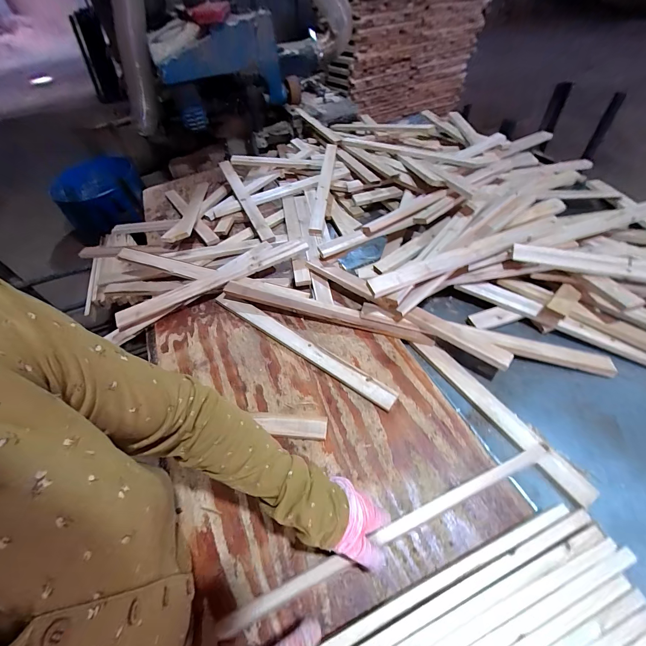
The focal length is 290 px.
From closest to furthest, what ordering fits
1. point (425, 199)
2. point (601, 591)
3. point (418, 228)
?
point (601, 591) → point (425, 199) → point (418, 228)

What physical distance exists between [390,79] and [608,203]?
1.53m

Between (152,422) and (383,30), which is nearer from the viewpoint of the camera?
(152,422)

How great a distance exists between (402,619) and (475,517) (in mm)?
171

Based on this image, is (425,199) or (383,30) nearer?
(425,199)

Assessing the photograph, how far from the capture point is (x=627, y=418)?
1.661 ft

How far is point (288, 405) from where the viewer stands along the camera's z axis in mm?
559

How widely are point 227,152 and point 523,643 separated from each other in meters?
1.84

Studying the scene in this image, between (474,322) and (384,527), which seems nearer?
(384,527)

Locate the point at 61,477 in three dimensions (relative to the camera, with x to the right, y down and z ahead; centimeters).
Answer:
(-16.1, 9.5, 17.8)

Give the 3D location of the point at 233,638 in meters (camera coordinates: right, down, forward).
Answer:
(-0.113, 0.400, 0.368)

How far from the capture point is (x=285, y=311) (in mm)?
695

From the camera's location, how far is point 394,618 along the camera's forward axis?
345mm

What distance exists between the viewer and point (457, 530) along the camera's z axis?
42.4 cm

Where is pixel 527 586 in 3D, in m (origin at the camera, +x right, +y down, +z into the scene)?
(0.249, 0.320, 0.353)

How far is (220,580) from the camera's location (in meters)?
0.41

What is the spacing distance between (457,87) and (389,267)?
6.985 feet

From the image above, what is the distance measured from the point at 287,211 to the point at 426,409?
2.469ft

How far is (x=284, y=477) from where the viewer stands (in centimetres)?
34.9

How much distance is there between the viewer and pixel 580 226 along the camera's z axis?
2.159 feet

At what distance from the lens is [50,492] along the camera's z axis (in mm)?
171

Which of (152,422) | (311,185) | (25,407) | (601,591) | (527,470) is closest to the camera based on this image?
(25,407)

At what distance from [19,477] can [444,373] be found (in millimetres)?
589
